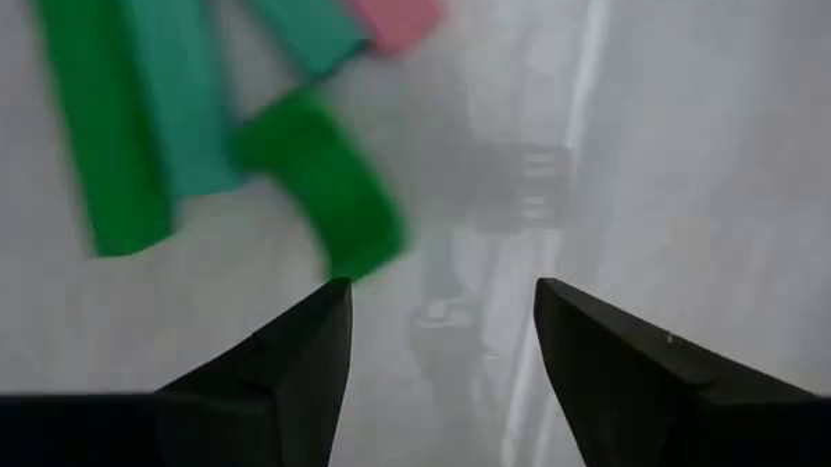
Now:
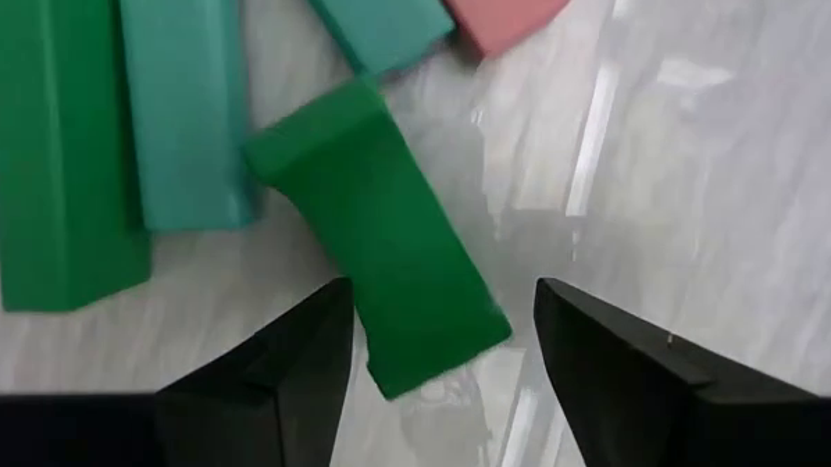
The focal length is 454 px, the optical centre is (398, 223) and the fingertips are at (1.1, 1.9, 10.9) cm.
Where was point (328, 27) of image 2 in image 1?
[278, 34]
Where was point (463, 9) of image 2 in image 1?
[371, 18]
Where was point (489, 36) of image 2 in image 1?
[393, 38]
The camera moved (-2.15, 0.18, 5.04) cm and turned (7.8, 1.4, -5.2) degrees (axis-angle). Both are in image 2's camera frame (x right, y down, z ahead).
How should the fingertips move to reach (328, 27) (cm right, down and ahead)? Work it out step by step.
Same point in image 1: (278, 34)
Lens distortion: small
Without the rotation = (278, 34) rotated by (-7.8, -1.4, 5.2) degrees = (286, 92)
Parallax in y = 92 − 27 = 65 px
Pixels from centre = 92 − 223 = -131 px
Depth = (focal length × move down − pixels from centre × move ahead) ÷ parallax = (454 × 0.18 − (-131) × 5.04) ÷ 65 = (81.72 − (-660.24)) ÷ 65 = 741.96 ÷ 65 = 11.4 cm
Right of the camera = (x − centre x) × depth ÷ focal length = (328 − 398) × 11.4 ÷ 454 = -1.8 cm
Down from the camera = (y − centre y) × depth ÷ focal length = (27 − 223) × 11.4 ÷ 454 = -4.9 cm
Offset = (right, down, depth) − fingertips = (-1.8, -4.9, 11.4) − (1.1, 1.9, 10.9) = (-2.9, -6.8, 0.5) cm
Is that point where the fingertips would close? no
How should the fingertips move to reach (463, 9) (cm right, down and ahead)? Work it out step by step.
Same point in image 1: (371, 18)
Lens distortion: small
Without the rotation = (371, 18) rotated by (-7.8, -1.4, 5.2) degrees = (377, 86)
Parallax in x = 377 − 463 = -86 px
Pixels from centre = 377 − 398 = -21 px
Depth = (focal length × move right − pixels from centre × move ahead) ÷ parallax = (454 × (-2.15) − (-21) × 5.04) ÷ (-86) = (-976.1 − (-105.84)) ÷ (-86) = -870.26 ÷ (-86) = 10.1 cm
Right of the camera = (x − centre x) × depth ÷ focal length = (463 − 398) × 10.1 ÷ 454 = 1.4 cm
Down from the camera = (y − centre y) × depth ÷ focal length = (9 − 223) × 10.1 ÷ 454 = -4.8 cm
Offset = (right, down, depth) − fingertips = (1.4, -4.8, 10.1) − (1.1, 1.9, 10.9) = (0.3, -6.7, -0.8) cm
Is that point where the fingertips would close? no
